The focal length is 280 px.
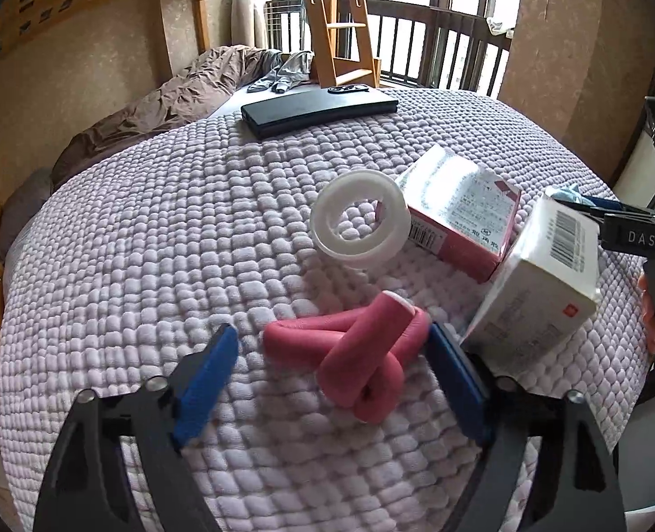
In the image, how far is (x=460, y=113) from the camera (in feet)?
0.913

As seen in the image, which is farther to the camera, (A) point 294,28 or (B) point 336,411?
(A) point 294,28

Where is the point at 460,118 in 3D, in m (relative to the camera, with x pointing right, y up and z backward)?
(0.157, 0.173, -0.266)

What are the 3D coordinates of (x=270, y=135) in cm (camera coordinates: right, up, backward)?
(-5.1, 11.5, -22.1)

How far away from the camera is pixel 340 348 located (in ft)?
0.272

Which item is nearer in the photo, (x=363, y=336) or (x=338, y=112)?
(x=363, y=336)

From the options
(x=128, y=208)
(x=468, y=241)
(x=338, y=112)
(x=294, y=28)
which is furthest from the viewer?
(x=294, y=28)

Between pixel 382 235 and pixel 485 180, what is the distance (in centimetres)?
9.7

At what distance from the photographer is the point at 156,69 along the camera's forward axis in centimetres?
141.2

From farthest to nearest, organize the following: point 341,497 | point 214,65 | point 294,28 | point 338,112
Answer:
1. point 294,28
2. point 214,65
3. point 338,112
4. point 341,497

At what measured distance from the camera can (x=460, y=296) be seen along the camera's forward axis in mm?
131

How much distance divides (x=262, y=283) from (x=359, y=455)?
9.1cm

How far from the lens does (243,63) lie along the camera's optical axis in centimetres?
139.0

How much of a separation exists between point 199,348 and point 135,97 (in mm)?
2285

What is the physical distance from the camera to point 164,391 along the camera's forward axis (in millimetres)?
65

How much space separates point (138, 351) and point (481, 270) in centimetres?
18.1

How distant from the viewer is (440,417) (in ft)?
0.316

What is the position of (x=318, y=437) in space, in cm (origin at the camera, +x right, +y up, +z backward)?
(-0.4, -6.7, -9.4)

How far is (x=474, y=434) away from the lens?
0.062m

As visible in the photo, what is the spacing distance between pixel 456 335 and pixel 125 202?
245mm

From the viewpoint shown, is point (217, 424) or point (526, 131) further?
point (526, 131)

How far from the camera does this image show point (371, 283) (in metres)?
0.136

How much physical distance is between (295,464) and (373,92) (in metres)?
0.327
